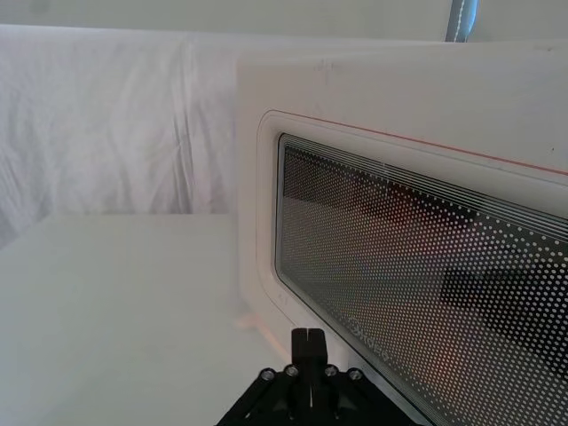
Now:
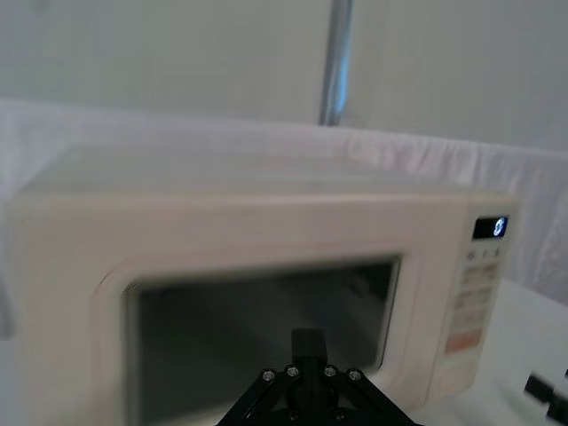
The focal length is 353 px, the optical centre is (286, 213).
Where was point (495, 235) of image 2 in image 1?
out of view
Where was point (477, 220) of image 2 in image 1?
out of view
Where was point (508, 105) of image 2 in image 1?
out of view
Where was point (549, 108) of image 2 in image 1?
out of view
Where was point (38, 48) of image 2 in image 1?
out of view
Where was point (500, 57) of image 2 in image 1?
out of view
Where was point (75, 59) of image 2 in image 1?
out of view
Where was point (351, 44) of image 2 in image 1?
out of view
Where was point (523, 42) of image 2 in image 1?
out of view
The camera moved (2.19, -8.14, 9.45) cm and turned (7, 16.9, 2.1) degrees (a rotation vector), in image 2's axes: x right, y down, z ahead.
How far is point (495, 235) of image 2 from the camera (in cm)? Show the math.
Same point in image 1: out of view, so can't triangulate
Depth by eye: about 36.4 cm
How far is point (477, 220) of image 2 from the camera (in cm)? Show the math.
Same point in image 1: out of view, so can't triangulate
Depth by eye: about 34.3 cm
